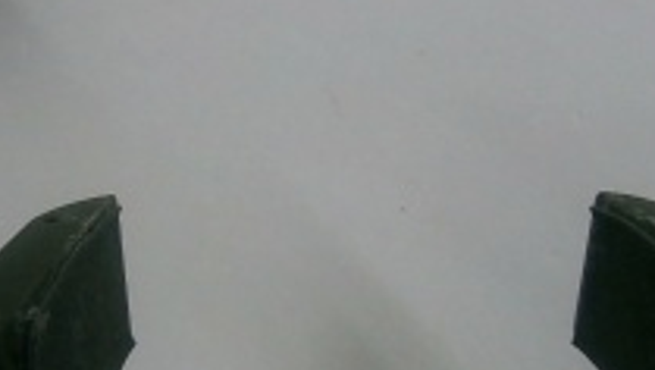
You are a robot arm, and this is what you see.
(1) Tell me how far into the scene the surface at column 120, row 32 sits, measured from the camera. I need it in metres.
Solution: 0.243m from the camera.
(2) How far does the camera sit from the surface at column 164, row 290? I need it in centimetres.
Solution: 18.0cm from the camera.
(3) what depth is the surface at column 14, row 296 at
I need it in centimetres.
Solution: Somewhere near 7.3cm.
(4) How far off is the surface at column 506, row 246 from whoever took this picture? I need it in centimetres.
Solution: Around 17.9cm.
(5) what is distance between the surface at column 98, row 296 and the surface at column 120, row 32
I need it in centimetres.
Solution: roughly 17.1cm
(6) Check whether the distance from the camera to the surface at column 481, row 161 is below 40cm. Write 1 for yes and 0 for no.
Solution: 1
